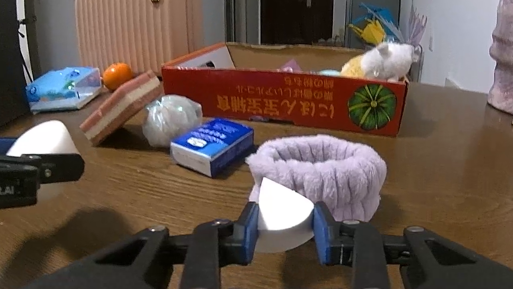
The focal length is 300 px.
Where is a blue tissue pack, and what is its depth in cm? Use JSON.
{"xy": [208, 149], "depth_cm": 26.8}
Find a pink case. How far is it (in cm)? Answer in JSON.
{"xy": [142, 19], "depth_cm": 52.9}
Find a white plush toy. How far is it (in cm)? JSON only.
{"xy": [388, 62], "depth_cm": 32.9}
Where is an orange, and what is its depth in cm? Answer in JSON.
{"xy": [117, 74], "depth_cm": 51.6}
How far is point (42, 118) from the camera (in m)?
0.410
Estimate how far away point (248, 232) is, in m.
0.103
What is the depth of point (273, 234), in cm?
12.7
